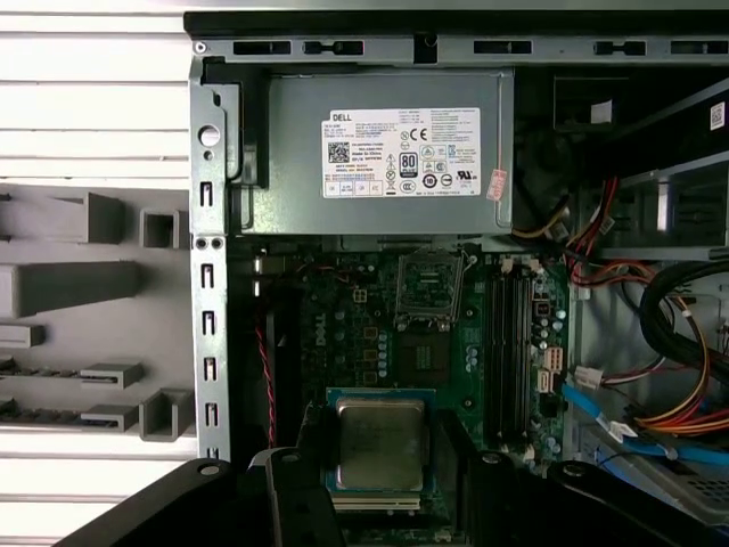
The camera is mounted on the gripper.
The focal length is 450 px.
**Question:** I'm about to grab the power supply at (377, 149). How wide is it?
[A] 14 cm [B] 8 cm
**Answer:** B

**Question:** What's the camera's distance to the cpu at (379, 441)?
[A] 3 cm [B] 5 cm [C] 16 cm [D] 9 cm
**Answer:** C

